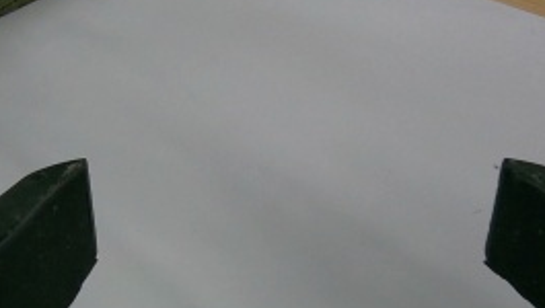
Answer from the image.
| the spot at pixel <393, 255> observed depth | 236 millimetres. |
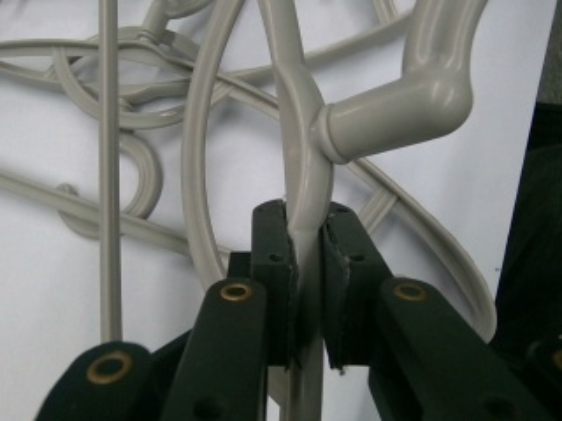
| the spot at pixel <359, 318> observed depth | 78 millimetres. |
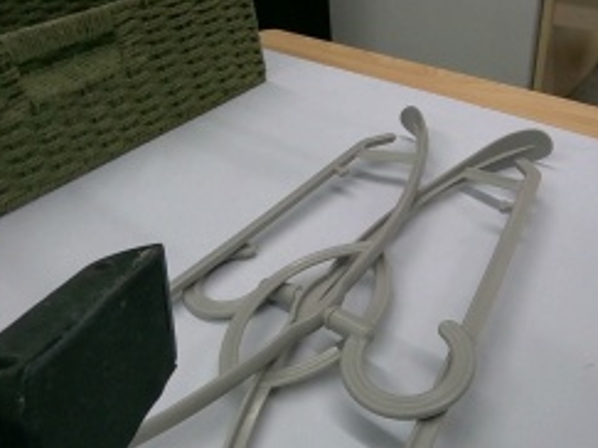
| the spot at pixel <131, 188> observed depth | 453 millimetres. |
